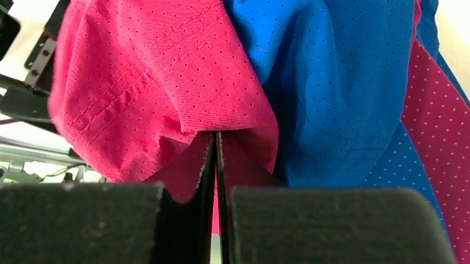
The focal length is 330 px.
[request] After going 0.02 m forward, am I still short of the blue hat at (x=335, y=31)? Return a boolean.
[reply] False
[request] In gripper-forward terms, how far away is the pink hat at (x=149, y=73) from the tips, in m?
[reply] 0.006
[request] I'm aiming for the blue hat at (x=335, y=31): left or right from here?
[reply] right
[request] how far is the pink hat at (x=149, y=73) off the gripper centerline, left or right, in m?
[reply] left: 0.027
